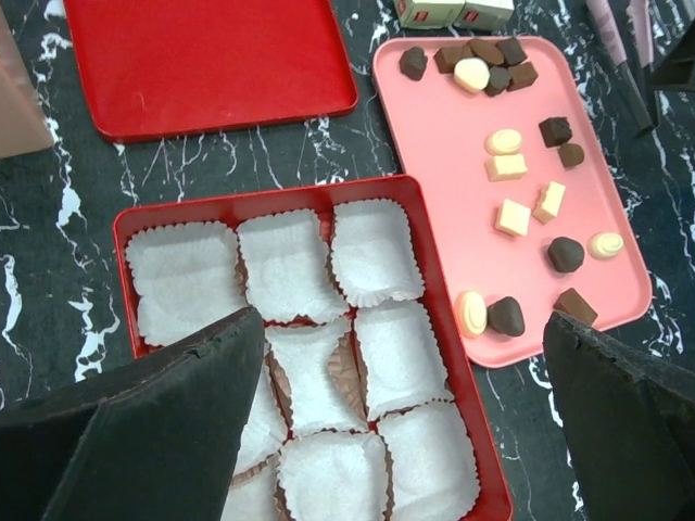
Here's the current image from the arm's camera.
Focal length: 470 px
Prompt: To tow the dark chocolate at (554, 127) closer to the centre of the photo, which side of it should the rope be tied to, right or left?
Response: left

Prompt: If the red box at (230, 208) were shoved to the right across the picture, would it head toward the edge or the middle?
Response: the middle

Prompt: If you covered the right half of this photo with your hand, would most of the red box at (230, 208) still be visible?
Response: yes

